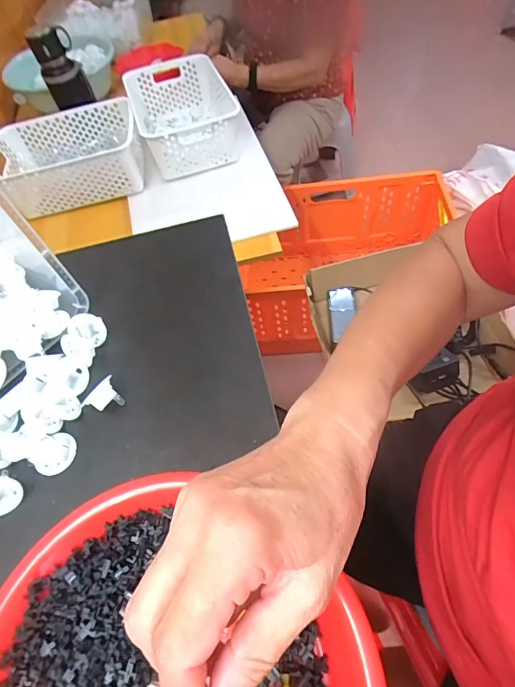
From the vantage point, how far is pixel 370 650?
221 mm

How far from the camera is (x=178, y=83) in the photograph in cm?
101.2

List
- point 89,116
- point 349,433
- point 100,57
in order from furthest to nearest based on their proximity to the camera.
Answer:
point 100,57, point 89,116, point 349,433

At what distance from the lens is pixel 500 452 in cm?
29.3

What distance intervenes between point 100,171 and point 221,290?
59.4 cm

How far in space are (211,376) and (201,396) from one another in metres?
0.020

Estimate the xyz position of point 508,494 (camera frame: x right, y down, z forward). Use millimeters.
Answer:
(168, 101, 273)

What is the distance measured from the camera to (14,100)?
117.1 centimetres

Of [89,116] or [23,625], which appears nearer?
[23,625]

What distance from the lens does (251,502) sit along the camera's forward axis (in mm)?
158

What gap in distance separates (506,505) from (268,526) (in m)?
0.205

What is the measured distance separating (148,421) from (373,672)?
0.220 m

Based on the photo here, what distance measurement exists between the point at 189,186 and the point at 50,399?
677mm

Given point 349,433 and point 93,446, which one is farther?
point 93,446

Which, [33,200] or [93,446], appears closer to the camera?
[93,446]

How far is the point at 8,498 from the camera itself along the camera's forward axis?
301mm

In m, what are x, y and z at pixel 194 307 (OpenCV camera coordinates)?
(-0.062, -0.036, 0.401)

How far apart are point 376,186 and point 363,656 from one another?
1196mm

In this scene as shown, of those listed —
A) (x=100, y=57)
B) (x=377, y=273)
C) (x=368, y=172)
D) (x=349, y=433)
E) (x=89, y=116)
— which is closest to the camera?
(x=349, y=433)

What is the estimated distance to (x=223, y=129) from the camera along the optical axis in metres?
0.840

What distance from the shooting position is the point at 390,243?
1.374 meters

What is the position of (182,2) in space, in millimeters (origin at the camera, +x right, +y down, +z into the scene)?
(-330, -1503, 1794)

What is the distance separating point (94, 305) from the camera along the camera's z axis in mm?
400
